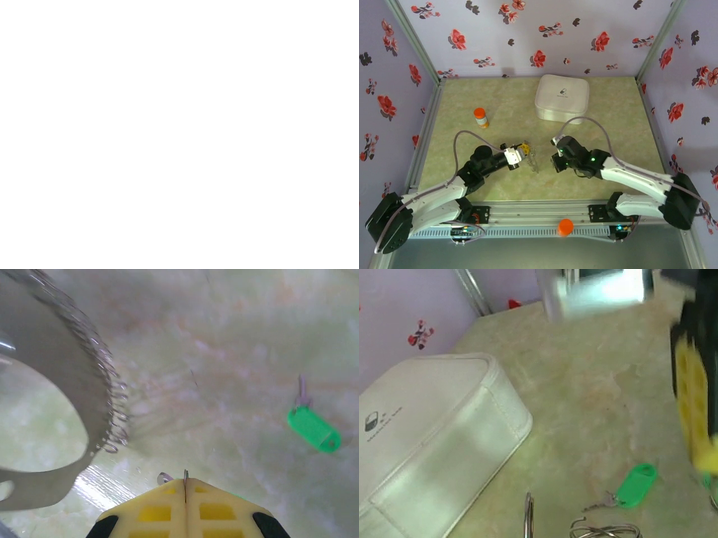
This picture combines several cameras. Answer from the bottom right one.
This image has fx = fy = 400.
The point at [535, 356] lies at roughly 60.7 cm from the camera.
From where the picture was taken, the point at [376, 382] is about 53.7 cm away.
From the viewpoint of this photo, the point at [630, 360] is 48.5 cm away.
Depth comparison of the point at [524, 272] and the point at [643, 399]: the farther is the point at [524, 272].
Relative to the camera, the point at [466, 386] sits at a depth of 41.3 cm.
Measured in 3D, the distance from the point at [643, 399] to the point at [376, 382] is 35.3 cm.
